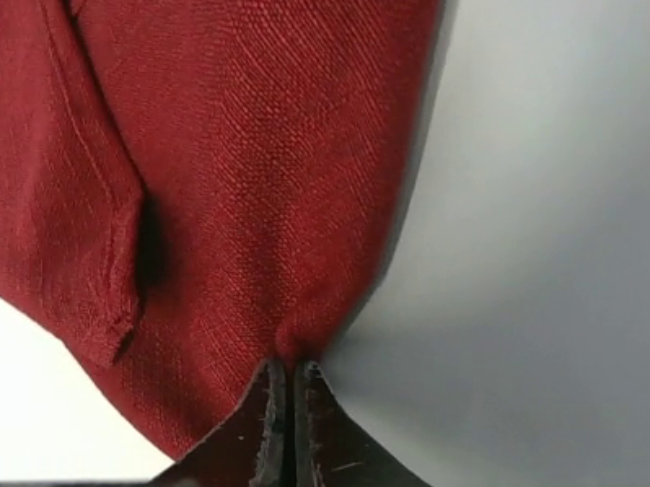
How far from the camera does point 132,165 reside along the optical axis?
0.587 ft

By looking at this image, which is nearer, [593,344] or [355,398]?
[593,344]

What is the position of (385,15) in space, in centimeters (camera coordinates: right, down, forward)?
(1.1, -4.1, 12.0)

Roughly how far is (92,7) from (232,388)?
11.5 centimetres

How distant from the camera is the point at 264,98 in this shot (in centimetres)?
13.9

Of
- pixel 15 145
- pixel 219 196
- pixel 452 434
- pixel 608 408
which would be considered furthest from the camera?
pixel 15 145

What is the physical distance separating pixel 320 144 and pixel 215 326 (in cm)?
5.4

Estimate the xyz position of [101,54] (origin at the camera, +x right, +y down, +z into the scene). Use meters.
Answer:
(-0.063, -0.053, 0.183)

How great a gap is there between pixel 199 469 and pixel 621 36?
86mm

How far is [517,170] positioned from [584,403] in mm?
41

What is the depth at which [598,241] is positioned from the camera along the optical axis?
102 millimetres

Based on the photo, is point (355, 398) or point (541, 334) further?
point (355, 398)

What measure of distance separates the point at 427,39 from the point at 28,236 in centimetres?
14.6

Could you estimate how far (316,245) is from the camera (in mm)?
137

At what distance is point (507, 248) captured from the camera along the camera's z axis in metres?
0.11

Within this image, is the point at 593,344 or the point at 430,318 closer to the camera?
the point at 593,344

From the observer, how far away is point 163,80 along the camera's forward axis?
0.16 metres

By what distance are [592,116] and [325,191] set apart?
5.3 centimetres

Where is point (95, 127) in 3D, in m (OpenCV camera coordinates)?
(-0.066, -0.033, 0.183)

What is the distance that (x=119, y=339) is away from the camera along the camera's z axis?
7.04 inches

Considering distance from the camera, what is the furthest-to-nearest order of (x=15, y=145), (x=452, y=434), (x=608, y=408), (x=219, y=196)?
(x=15, y=145) > (x=219, y=196) > (x=452, y=434) > (x=608, y=408)

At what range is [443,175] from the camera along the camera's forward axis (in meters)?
0.12

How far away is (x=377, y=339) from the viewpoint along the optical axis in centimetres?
13.4
